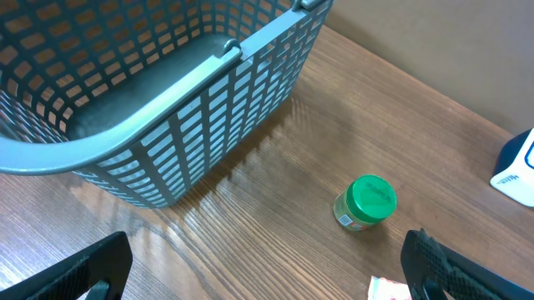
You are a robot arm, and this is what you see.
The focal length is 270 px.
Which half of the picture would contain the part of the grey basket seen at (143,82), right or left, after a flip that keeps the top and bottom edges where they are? right
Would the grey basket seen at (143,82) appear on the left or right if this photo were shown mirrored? right
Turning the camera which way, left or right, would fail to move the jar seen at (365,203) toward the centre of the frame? left
